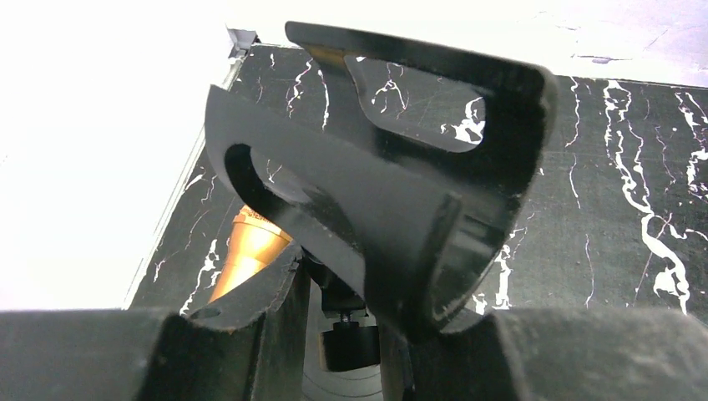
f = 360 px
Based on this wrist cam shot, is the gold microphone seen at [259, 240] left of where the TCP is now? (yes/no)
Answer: yes
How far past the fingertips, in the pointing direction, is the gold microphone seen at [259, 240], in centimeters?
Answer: roughly 6.0 cm
